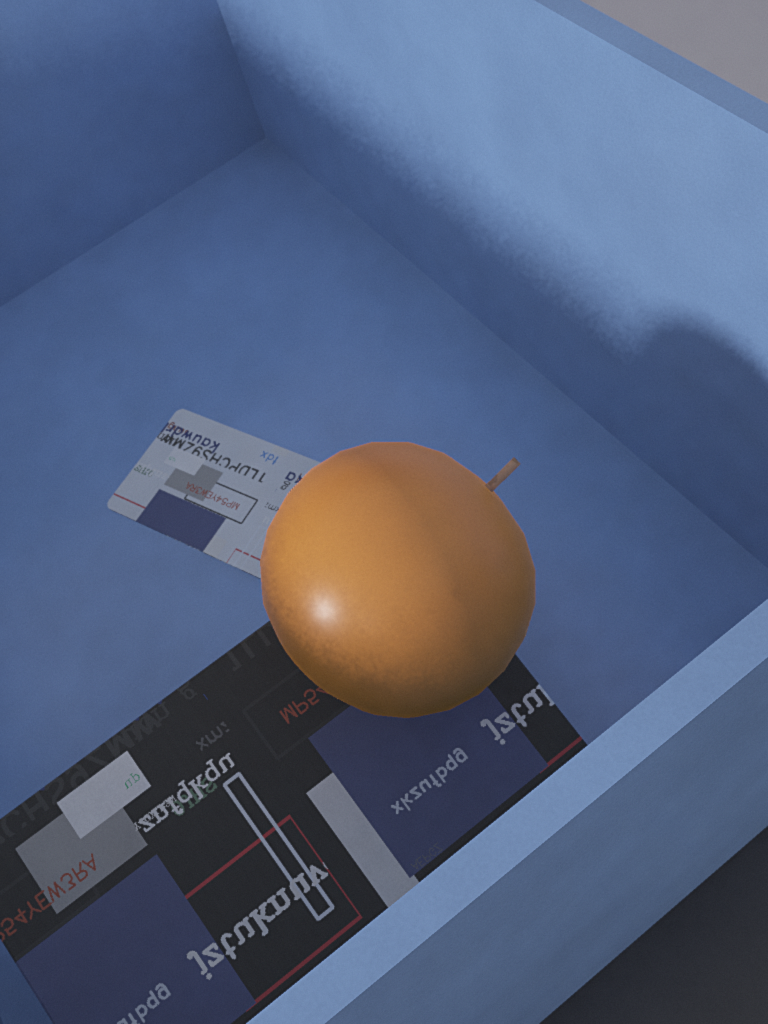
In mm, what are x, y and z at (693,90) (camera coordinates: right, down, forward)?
(71, -96, 235)

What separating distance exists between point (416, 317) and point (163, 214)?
15.5 cm

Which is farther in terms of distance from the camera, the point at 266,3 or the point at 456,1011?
the point at 266,3

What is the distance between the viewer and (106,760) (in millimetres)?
290

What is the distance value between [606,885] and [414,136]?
0.271 m

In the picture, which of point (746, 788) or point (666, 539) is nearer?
point (746, 788)

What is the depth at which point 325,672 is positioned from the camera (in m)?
0.246

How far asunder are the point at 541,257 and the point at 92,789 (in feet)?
0.726

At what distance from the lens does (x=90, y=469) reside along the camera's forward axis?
43.3cm

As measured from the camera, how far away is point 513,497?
38.4cm

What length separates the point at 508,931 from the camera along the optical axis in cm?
18.4

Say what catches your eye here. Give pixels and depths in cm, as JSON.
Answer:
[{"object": "card", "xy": [210, 488], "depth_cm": 41.4}]

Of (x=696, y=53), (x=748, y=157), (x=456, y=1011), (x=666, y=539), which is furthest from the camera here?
(x=696, y=53)

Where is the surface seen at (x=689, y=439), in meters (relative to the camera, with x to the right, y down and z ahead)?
(0.101, -0.024, 0.340)

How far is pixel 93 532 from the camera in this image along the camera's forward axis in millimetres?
415

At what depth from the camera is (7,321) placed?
0.491 metres

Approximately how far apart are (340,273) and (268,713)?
237 millimetres

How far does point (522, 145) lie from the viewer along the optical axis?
314mm
